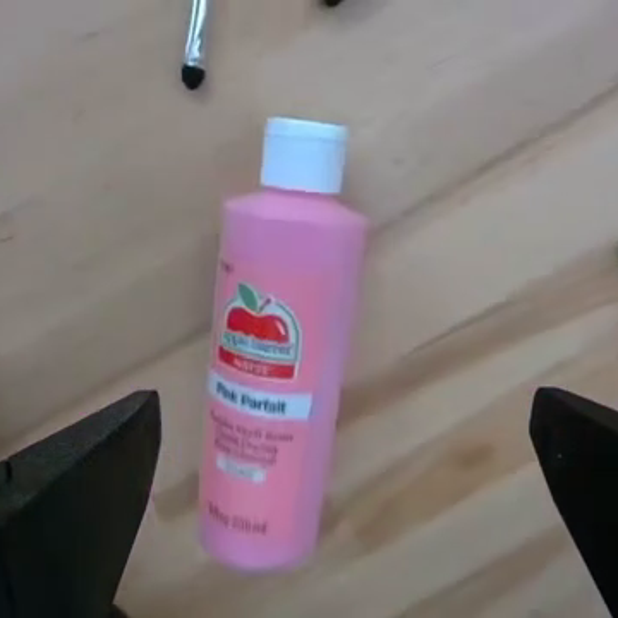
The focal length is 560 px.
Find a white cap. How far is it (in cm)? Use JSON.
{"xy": [304, 145], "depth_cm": 17.9}
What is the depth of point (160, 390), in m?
0.234
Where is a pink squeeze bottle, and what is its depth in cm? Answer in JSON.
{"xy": [294, 234], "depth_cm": 17.8}
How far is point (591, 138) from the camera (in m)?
0.230
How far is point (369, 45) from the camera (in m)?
0.205
